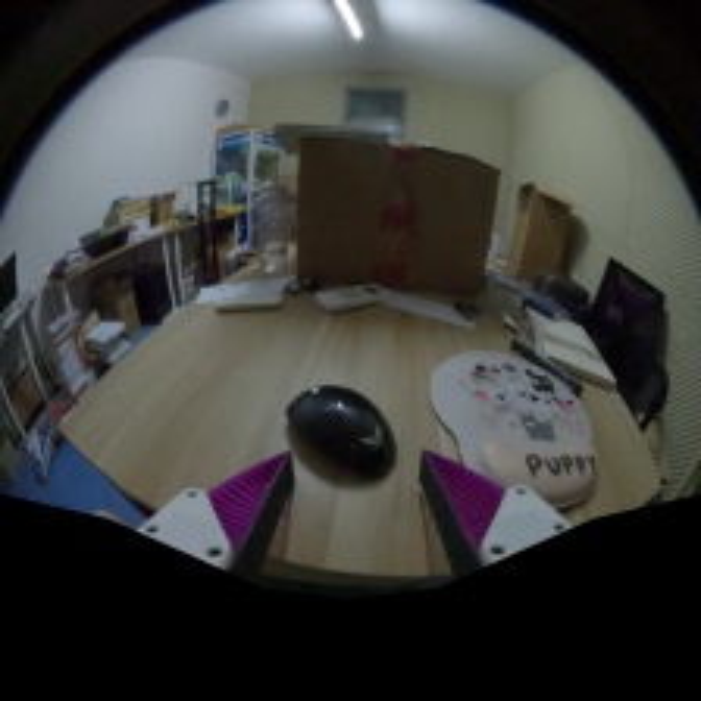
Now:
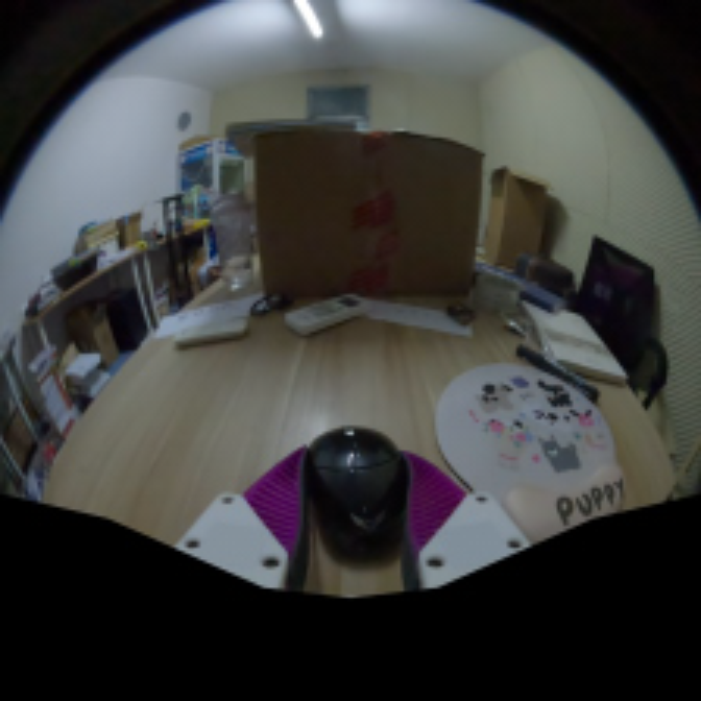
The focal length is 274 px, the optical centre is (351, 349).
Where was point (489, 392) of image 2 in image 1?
[480, 371]
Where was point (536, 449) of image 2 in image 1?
[515, 418]
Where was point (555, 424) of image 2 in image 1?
[535, 403]
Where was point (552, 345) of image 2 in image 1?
[545, 344]
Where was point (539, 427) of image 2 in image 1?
[520, 403]
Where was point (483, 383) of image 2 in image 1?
[475, 363]
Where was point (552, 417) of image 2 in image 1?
[533, 398]
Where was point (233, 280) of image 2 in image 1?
[268, 262]
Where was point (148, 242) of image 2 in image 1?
[180, 222]
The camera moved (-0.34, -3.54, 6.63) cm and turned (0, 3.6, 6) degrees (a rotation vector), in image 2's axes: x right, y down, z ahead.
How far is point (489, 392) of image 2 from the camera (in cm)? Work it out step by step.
Match in image 1: (480, 371)
Lens distortion: too large to triangulate
Depth ≈ 27.2 cm
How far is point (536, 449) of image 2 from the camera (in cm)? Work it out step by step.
Match in image 1: (515, 418)
Lens distortion: too large to triangulate
Depth ≈ 19.8 cm
